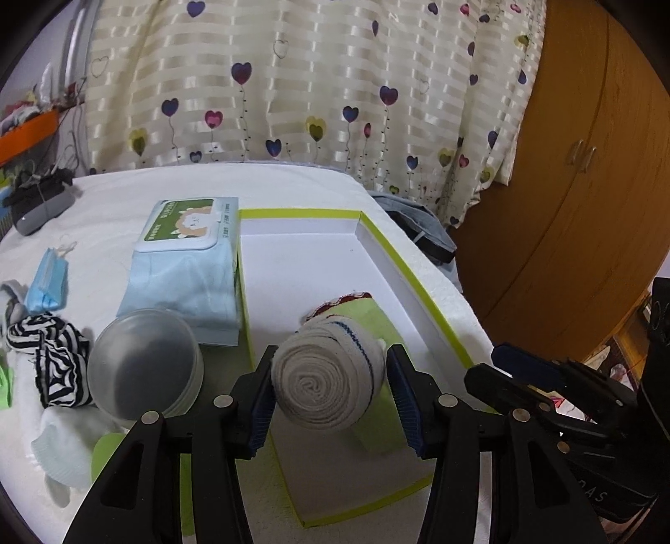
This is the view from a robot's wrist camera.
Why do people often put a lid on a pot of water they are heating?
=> So it boils faster
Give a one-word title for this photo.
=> Gripping
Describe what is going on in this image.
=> A black two-jaw gripper is at a rolled-up white cloth item above a shallow white tray with a yellow-green rim, on a white-covered surface with wipes, a clear tub and other small items.
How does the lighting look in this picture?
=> Soft light comes through the curtain at the back, leaving the edges and the gripper fairly dark.
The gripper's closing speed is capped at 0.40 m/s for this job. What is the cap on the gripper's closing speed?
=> 0.40 m/s
Which one is less deep in the scene, the box near column 418, row 291 or the surface at column 506, row 422? Use a full sentence.
=> Comparing how far the box near column 418, row 291 and the surface at column 506, row 422 are from the camera, the nearer is the surface at column 506, row 422.
